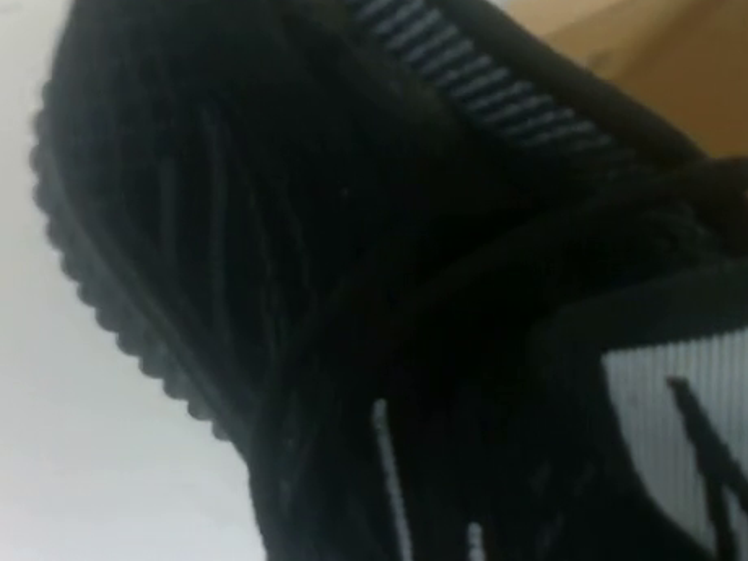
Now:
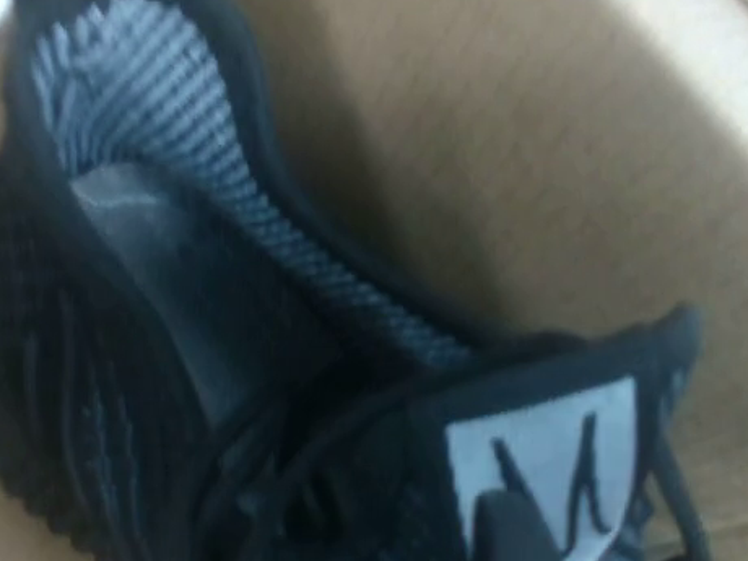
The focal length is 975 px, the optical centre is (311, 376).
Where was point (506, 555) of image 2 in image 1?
on the gripper
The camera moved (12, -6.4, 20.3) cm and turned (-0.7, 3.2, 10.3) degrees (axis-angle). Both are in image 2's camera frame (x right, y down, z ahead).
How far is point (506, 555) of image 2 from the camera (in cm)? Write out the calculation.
In image 1: it moves with the camera, so can't triangulate
Depth by eye: about 9.7 cm
